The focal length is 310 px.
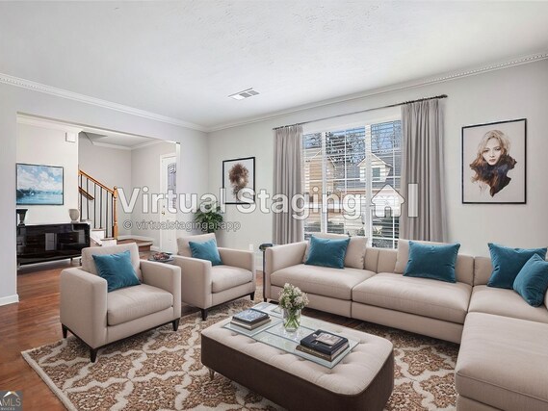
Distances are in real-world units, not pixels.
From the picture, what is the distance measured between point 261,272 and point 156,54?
12.5 feet

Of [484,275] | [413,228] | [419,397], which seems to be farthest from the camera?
[413,228]

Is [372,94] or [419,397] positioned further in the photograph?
[372,94]

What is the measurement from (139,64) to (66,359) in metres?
3.02

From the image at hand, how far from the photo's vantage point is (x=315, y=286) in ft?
11.0

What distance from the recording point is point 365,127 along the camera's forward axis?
15.3 feet

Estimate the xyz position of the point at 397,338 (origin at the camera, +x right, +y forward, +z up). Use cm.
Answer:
(116, 292, -126)

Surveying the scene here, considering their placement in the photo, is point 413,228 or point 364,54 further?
point 413,228

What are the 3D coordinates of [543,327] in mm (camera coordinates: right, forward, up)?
(1757, 2025, -798)

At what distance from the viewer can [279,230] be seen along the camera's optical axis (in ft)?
17.9

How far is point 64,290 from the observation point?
9.05ft

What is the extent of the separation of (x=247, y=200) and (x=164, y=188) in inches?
126

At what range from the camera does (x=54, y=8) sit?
8.03ft

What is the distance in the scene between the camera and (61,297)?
111 inches

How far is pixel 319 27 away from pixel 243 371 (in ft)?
9.42

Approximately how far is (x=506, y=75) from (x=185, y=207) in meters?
5.39

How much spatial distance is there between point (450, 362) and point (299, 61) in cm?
325

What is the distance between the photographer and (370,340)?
202 centimetres

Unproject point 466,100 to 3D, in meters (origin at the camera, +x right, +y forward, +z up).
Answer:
(2.36, 3.79, 1.29)

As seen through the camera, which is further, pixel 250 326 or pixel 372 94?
pixel 372 94

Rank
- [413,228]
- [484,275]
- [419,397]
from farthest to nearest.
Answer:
[413,228]
[484,275]
[419,397]

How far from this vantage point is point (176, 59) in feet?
11.0

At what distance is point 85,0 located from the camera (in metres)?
2.36
